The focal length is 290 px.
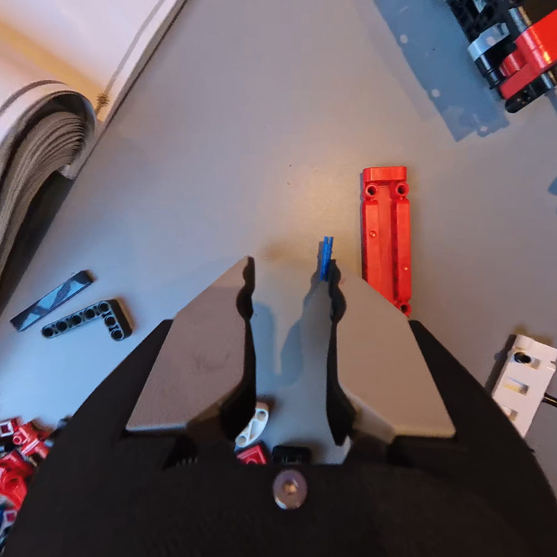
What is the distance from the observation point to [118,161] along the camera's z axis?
0.162 meters

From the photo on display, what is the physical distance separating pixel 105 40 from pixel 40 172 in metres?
0.075

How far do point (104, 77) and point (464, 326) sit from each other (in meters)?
0.236

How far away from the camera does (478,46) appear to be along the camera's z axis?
0.450 ft

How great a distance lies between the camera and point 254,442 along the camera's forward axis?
0.167 metres

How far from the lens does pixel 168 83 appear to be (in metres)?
0.160

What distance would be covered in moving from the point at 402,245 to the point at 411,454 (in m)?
0.118

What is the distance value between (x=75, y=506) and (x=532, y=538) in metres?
0.078

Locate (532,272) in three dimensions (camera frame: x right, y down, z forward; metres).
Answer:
(0.148, -0.003, 0.159)

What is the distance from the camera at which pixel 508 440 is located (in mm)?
57

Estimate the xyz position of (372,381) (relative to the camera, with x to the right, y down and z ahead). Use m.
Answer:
(0.024, 0.027, 0.071)

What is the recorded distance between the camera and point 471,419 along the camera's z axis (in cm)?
6.1

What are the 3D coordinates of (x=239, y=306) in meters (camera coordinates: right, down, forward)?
(-0.013, 0.010, 0.101)

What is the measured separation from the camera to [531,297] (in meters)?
0.160

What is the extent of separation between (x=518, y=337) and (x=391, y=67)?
0.540 feet

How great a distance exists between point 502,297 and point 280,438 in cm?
15.4

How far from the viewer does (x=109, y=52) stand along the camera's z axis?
0.155m

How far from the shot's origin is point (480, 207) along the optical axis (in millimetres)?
159
